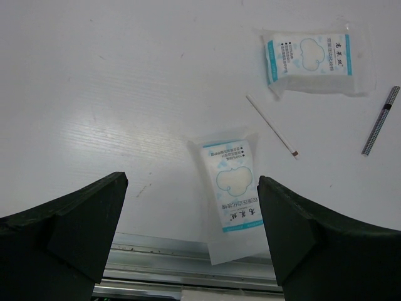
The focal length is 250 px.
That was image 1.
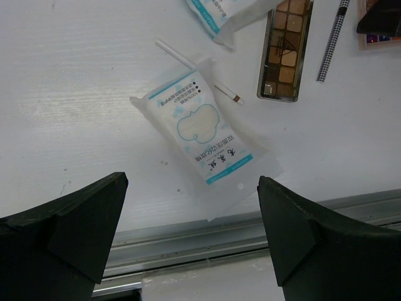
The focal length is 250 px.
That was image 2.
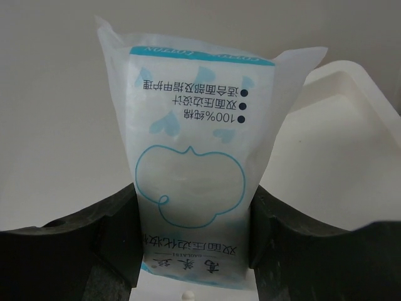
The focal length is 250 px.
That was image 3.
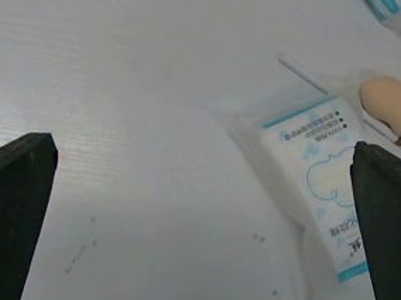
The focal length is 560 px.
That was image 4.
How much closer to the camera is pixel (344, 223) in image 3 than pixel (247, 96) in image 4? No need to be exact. 195 millimetres
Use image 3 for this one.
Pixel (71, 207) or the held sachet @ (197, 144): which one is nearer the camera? The held sachet @ (197, 144)
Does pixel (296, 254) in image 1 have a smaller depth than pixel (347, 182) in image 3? Yes
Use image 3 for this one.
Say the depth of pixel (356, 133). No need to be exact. About 254 millimetres
